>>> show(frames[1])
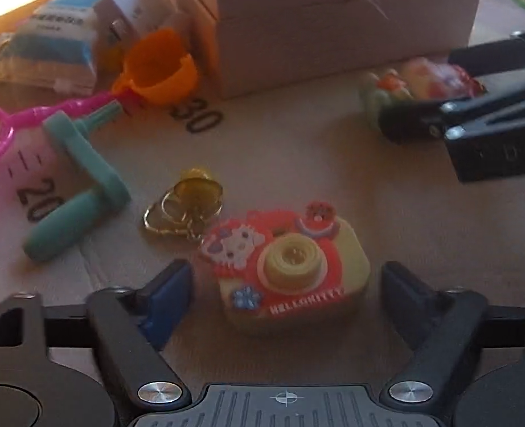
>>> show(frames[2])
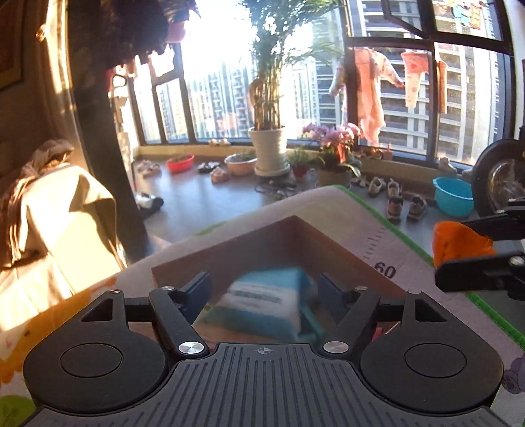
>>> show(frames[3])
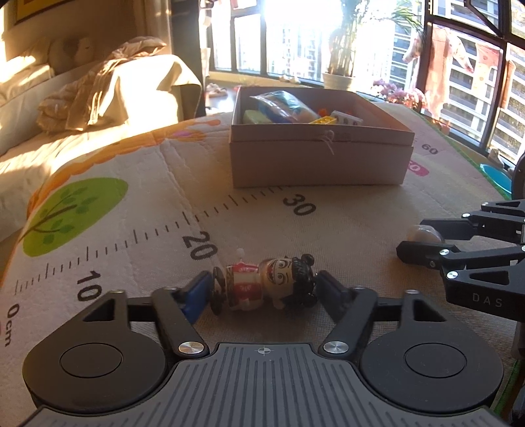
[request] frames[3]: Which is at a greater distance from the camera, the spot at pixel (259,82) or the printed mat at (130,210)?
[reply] spot at pixel (259,82)
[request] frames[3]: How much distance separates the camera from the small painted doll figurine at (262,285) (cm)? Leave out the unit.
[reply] 12.8
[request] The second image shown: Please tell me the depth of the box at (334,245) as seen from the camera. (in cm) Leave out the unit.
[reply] 25.4
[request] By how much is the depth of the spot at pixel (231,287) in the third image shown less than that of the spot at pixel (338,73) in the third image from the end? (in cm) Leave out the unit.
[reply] 13.4
